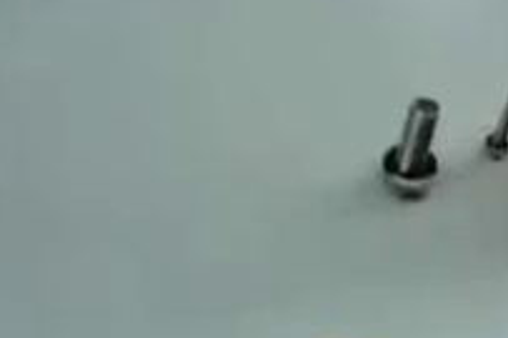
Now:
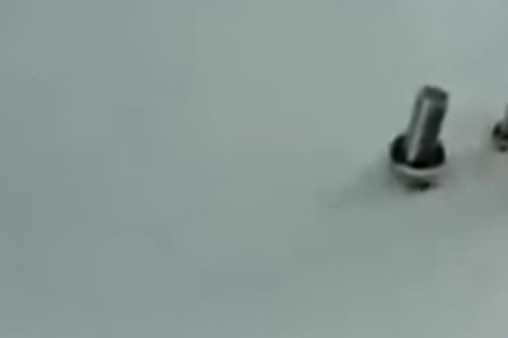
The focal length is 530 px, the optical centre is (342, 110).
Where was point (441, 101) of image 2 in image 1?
[433, 112]
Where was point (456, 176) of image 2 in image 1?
[448, 186]
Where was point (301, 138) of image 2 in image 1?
[294, 149]
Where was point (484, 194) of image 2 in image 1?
[475, 202]
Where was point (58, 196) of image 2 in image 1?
[54, 206]
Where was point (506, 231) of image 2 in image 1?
[498, 239]
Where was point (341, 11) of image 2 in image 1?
[333, 22]
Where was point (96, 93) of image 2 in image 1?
[91, 105]
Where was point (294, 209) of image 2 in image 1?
[287, 218]
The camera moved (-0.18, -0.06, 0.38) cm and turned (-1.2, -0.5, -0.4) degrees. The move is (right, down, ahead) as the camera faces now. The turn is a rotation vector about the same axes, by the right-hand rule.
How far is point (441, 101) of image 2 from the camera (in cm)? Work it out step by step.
Match in image 1: (433, 112)
Lens distortion: small
Corrected for the turn = (433, 112) rotated by (1.2, 0.5, 0.4) degrees = (438, 102)
Shift in x = 438 - 441 = -3 px, too small to triangulate
Depth: about 30.4 cm
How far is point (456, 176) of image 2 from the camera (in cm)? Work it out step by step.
Match in image 1: (448, 186)
Lens distortion: small
Corrected for the turn = (448, 186) rotated by (1.2, 0.5, 0.4) degrees = (452, 176)
Shift in x = 452 - 456 = -4 px, too small to triangulate
Depth: about 34.9 cm
